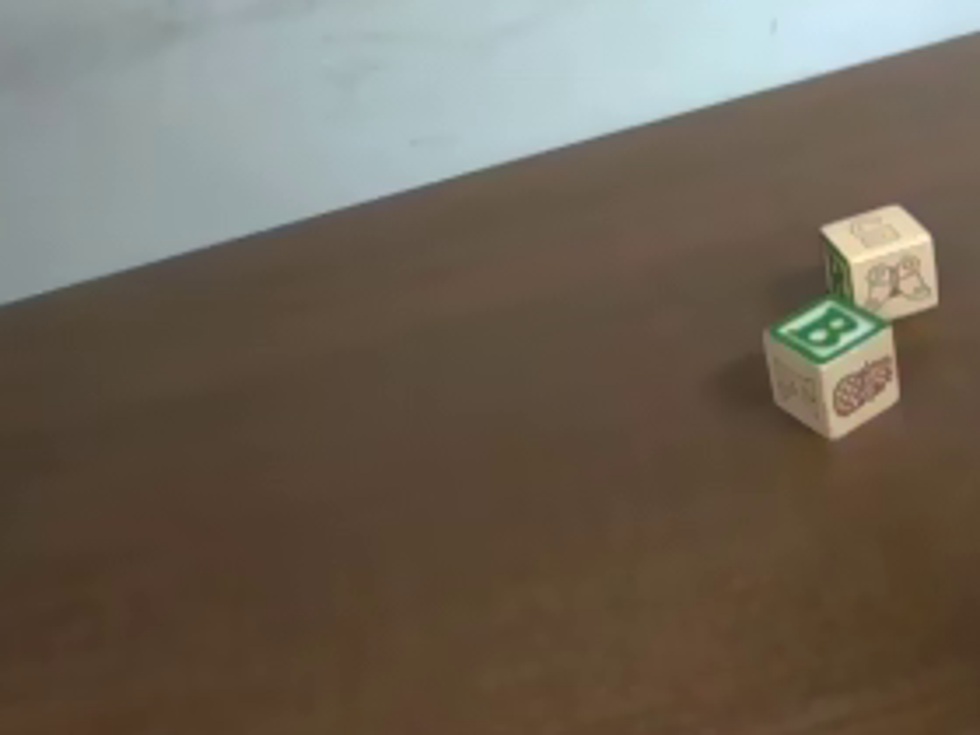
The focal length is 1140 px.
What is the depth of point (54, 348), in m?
0.588
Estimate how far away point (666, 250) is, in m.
0.498
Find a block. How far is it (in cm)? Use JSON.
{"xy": [834, 383], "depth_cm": 35.6}
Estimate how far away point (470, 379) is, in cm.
45.6
